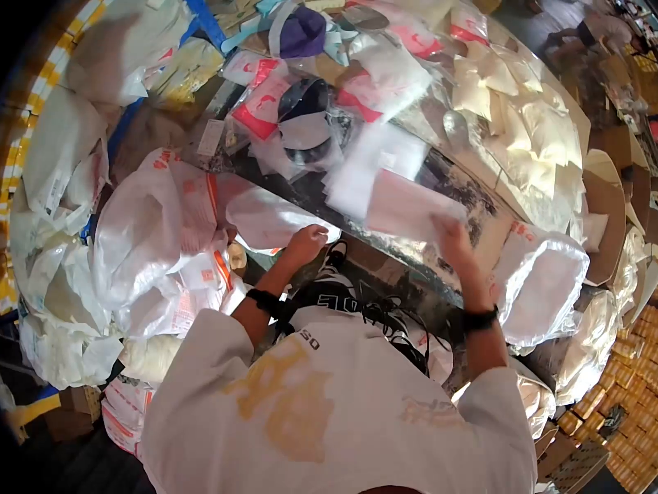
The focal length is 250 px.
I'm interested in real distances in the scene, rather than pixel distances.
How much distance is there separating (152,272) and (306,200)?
1.696 feet

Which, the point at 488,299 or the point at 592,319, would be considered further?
the point at 592,319

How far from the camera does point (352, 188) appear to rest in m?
0.75

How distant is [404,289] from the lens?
1476mm

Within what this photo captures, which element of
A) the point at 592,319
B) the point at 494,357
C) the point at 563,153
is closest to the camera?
the point at 494,357

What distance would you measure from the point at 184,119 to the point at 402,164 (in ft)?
2.64

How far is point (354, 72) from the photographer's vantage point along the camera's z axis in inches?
26.14

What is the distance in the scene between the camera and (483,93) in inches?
24.30

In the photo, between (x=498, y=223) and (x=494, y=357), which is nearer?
(x=494, y=357)

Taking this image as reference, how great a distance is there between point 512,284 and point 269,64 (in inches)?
41.20

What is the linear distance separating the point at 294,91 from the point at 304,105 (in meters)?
0.05

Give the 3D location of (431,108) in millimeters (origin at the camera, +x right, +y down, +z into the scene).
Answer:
(321, -456, 690)

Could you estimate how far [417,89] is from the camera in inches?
25.79

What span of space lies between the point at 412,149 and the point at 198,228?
78.4 centimetres

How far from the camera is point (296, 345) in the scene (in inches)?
12.53

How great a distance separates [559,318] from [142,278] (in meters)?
1.25

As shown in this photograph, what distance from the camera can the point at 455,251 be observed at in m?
0.43

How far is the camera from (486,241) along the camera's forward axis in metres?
0.76

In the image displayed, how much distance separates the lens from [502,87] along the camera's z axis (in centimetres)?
58.1

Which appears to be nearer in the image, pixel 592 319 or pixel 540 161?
pixel 540 161

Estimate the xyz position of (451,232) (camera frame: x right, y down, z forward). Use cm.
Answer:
(22.9, -2.8, 43.5)

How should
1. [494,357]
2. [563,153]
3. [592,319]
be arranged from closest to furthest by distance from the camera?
1. [494,357]
2. [563,153]
3. [592,319]

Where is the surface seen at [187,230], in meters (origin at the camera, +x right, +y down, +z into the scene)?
(-0.511, -0.060, 0.806)
